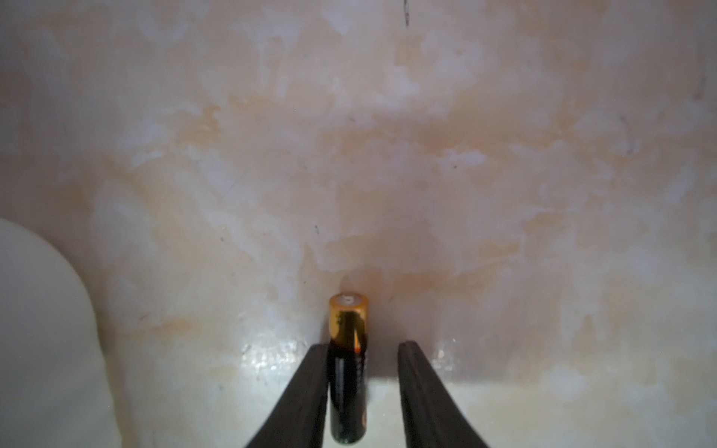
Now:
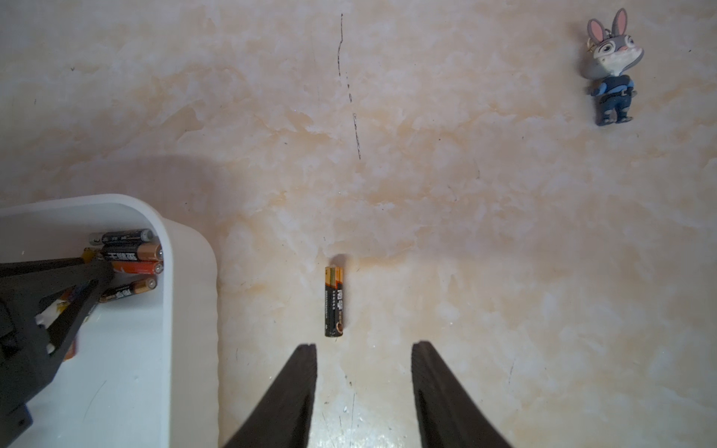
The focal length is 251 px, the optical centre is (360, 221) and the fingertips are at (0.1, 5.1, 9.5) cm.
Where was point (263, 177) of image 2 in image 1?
[156, 67]
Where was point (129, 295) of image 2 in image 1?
out of view
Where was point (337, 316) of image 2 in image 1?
[361, 405]
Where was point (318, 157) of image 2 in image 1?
[297, 14]
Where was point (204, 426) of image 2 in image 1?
out of view
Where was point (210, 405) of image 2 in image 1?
out of view
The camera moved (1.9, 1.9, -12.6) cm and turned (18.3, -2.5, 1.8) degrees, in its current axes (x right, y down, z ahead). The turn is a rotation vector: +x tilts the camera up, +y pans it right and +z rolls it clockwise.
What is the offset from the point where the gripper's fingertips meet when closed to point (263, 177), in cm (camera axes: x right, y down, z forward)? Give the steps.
Same point in image 1: (156, 67)
Lens distortion: small
With the camera's turn undone = (156, 67) rotated by (-18.3, 2.5, -1.8) degrees = (193, 170)
Shift in x = 193 − 263 = -70 px
Pixels from centre = 193 − 360 = -167 px
Depth = (focal length × move right − pixels from centre × move ahead) / shift = (251 × 1.9 − (-167) × (-12.6)) / (-70) = (476.9 − 2104.2) / (-70) = -1627.3 / (-70) = 23.2 cm
Right of the camera ≈ -9.0 cm
Down from the camera ≈ -3.7 cm
Offset = (right, down, depth) − fingertips = (-9.0, -3.7, 23.2) − (0.1, 5.1, 9.5) = (-9.1, -8.8, 13.7) cm
Would the fingertips close on that exact spot? no
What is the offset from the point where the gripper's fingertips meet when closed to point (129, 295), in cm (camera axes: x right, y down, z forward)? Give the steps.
Same point in image 1: out of view, so can't triangulate
Depth ≈ 20.9 cm
Right of the camera ≈ -19.4 cm
Down from the camera ≈ 5.8 cm
Offset = (right, down, depth) − fingertips = (-19.4, 5.8, 20.9) − (0.1, 5.1, 9.5) = (-19.5, 0.7, 11.4) cm
Would the fingertips close on that exact spot? no
